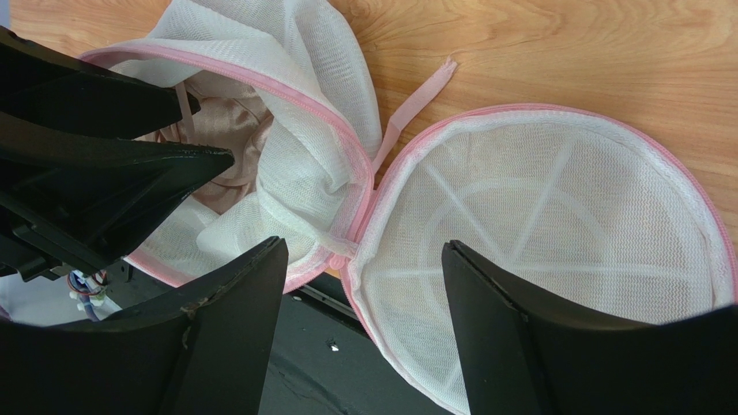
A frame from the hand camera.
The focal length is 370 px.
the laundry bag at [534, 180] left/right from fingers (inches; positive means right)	3.2
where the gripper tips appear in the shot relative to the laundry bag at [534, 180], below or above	below
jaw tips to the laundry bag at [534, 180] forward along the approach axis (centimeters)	4.1
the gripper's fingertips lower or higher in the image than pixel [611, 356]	higher
